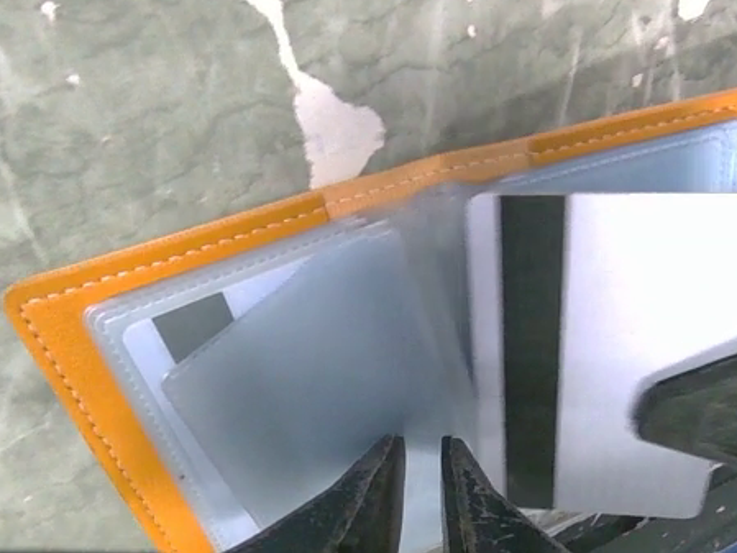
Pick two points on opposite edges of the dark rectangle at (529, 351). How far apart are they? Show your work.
Actual span ~ 1.1 cm
Edges: (503, 351), (558, 351)
Span in pixels = 558 - 503 = 55 px
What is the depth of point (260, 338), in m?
0.123
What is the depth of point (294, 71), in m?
0.111
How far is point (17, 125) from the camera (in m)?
0.100
